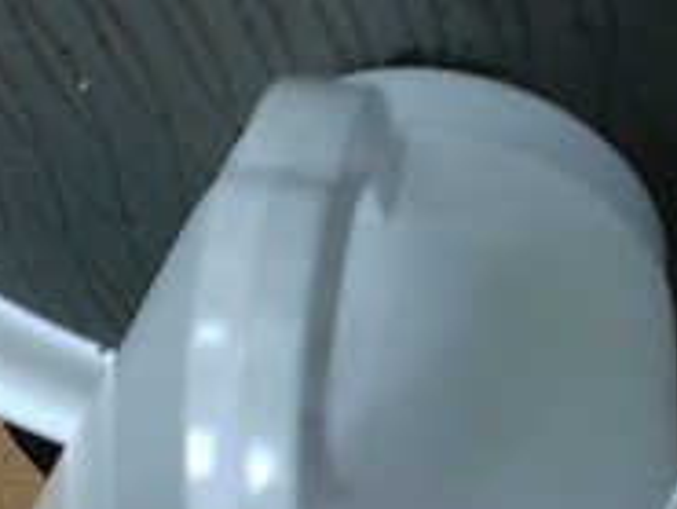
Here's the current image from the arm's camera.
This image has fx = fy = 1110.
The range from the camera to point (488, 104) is 131 mm.
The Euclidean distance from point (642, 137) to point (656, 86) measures 8 mm.
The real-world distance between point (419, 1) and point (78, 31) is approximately 45 mm.
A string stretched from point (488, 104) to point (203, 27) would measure 37 mm.
